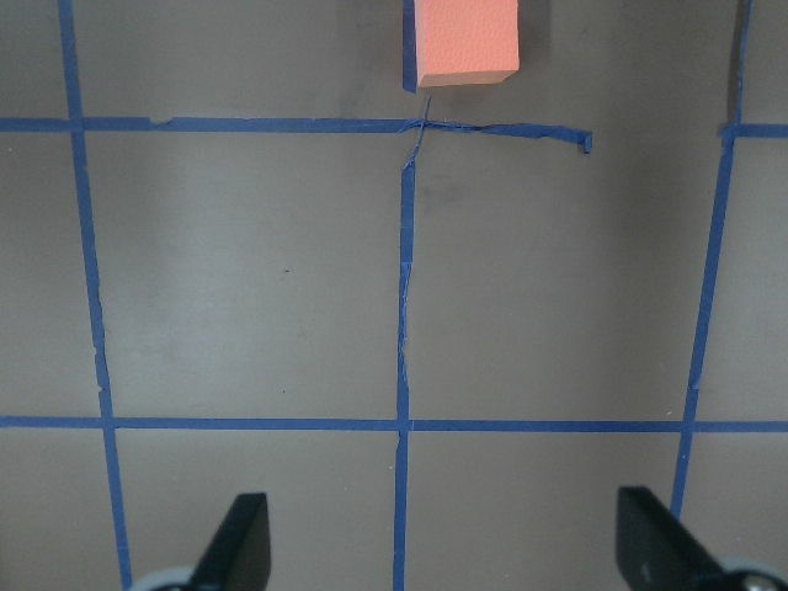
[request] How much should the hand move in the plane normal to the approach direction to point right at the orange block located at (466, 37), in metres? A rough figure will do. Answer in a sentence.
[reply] Go 0.03 m right and 0.19 m up.
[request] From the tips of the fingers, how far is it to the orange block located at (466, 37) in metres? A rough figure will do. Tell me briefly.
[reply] Roughly 0.29 m.
